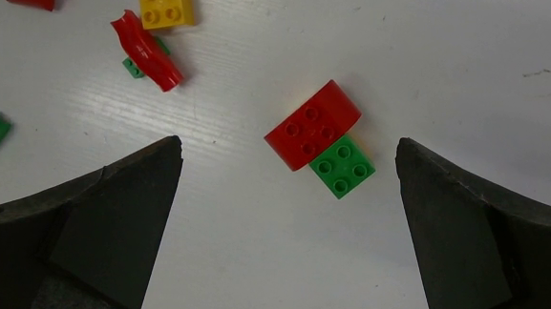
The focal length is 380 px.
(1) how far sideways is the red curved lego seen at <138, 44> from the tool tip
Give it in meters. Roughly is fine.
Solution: 0.11 meters left
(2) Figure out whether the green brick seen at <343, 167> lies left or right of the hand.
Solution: right
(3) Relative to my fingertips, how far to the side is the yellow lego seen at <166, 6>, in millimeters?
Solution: 90 millimeters left
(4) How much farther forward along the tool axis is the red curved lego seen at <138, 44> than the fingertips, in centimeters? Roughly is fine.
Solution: 12 centimeters
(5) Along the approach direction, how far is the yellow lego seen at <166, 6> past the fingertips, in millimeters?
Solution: 136 millimeters
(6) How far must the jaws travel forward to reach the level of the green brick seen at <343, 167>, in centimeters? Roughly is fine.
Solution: 4 centimeters
